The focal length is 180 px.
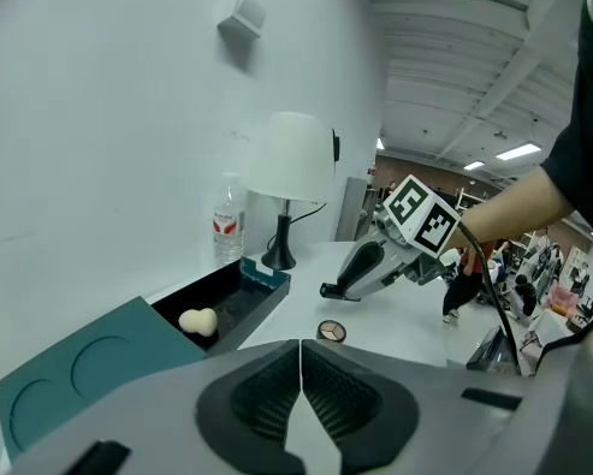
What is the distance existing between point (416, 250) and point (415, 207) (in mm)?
56

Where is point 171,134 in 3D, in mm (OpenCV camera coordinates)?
(-215, -184, 260)

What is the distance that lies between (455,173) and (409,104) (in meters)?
2.805

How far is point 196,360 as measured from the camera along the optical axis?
0.145m

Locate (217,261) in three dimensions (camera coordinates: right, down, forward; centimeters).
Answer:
(-18.4, 5.4, 39.8)

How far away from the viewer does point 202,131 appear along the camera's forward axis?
30.8 cm

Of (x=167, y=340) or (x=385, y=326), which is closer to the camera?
(x=167, y=340)

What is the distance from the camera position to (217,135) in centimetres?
33.8

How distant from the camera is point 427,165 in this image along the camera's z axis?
13.365ft

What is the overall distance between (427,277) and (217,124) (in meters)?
0.486

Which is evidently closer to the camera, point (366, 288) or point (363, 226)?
point (366, 288)

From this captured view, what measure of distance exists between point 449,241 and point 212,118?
0.479 m

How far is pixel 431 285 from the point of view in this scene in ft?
1.634

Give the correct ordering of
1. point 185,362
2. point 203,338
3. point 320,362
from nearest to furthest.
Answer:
point 320,362 → point 185,362 → point 203,338

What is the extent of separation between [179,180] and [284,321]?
326 mm

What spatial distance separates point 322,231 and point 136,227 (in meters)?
0.909

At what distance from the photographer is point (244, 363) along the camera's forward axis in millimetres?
70

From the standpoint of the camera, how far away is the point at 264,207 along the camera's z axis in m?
0.534

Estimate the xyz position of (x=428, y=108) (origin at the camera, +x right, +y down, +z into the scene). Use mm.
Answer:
(2180, -2204, 2328)

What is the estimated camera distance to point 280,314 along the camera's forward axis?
320 mm

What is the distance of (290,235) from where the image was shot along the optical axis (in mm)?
723

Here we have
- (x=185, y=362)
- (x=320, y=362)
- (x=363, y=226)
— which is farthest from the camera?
(x=363, y=226)

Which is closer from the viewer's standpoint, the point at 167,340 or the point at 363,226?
the point at 167,340
